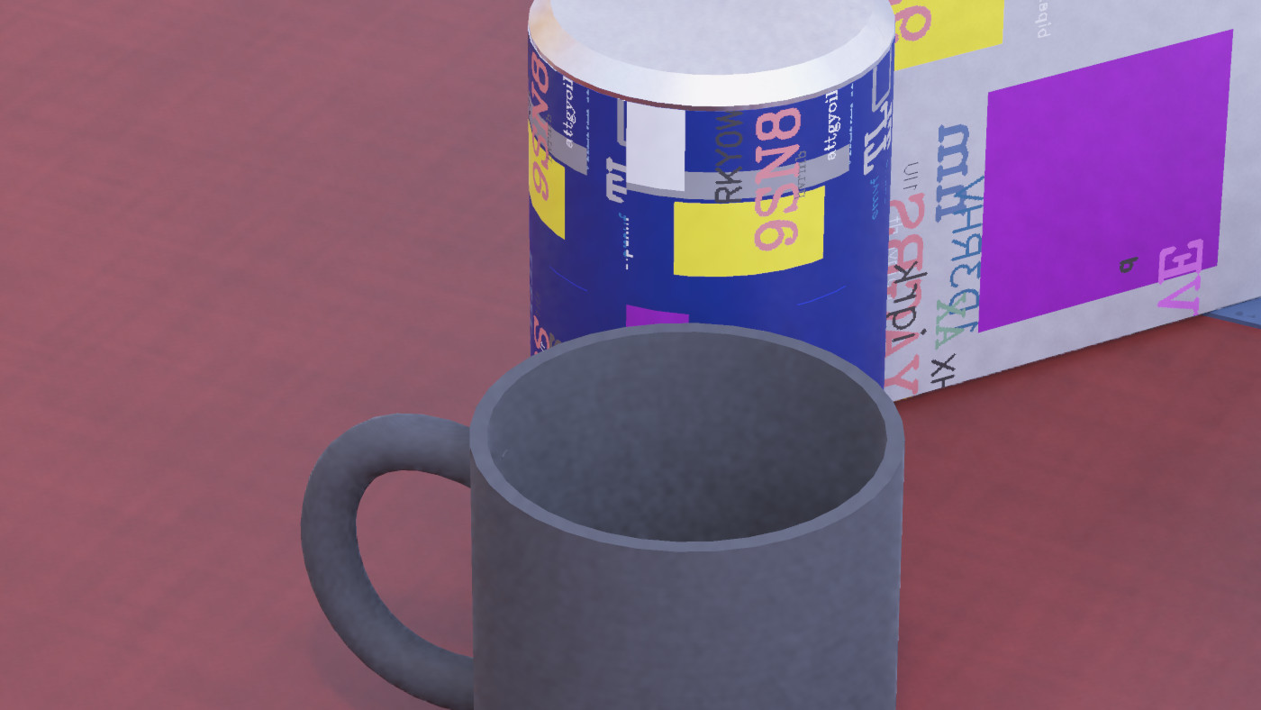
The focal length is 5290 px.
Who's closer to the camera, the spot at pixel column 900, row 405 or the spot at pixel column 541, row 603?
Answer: The spot at pixel column 541, row 603
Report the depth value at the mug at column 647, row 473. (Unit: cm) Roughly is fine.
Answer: 94 centimeters
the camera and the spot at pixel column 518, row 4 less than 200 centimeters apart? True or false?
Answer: True
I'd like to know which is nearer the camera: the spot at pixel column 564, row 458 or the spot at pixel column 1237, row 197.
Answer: The spot at pixel column 564, row 458
